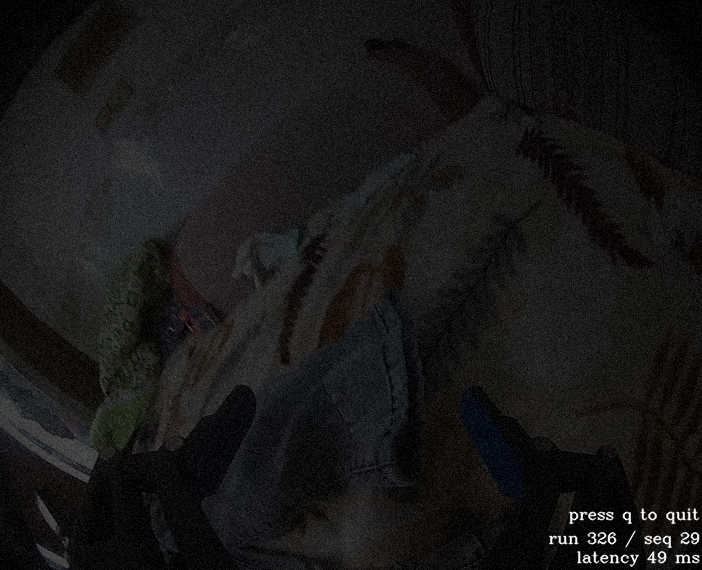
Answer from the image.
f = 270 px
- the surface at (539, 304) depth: 156 millimetres
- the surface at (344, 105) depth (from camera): 388 millimetres
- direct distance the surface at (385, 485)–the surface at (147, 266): 716 millimetres
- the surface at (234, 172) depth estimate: 468 millimetres
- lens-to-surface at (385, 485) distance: 135 millimetres
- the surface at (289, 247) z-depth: 461 millimetres
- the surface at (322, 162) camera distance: 427 millimetres
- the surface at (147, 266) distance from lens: 535 millimetres
